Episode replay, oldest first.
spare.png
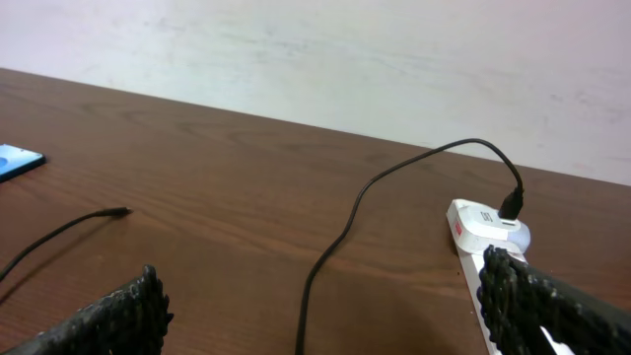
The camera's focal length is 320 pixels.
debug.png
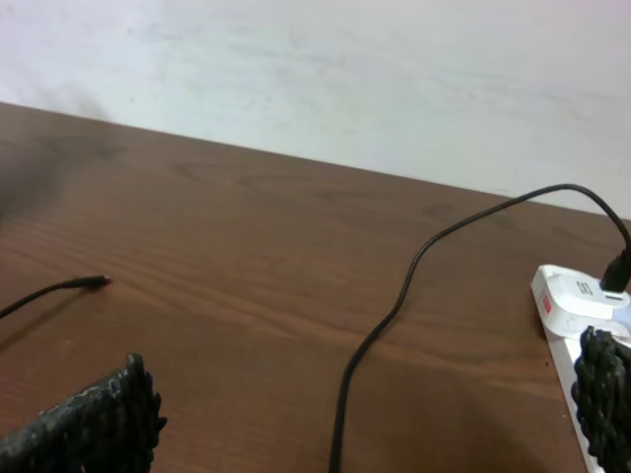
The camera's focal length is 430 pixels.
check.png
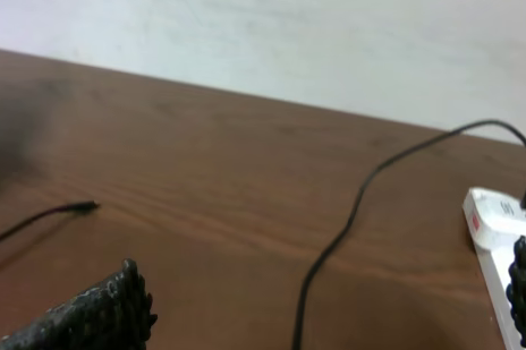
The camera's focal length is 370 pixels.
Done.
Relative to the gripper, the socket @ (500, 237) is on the right.
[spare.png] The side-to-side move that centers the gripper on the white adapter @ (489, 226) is 17.4 cm right.
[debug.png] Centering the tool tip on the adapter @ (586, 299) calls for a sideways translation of 17.3 cm right.
